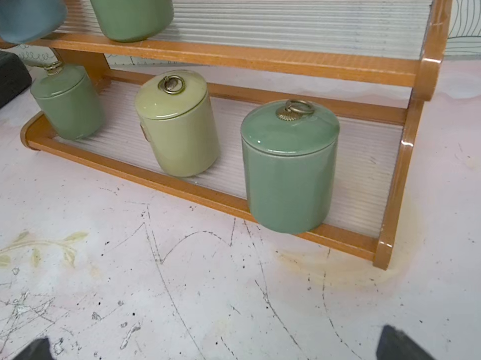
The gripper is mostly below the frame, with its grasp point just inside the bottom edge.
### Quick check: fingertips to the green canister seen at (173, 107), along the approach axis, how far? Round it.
Around 26 centimetres to go.

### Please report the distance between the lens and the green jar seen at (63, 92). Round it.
Somewhere near 43 centimetres.

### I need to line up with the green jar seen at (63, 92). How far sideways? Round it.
20 centimetres to the left, more or less.

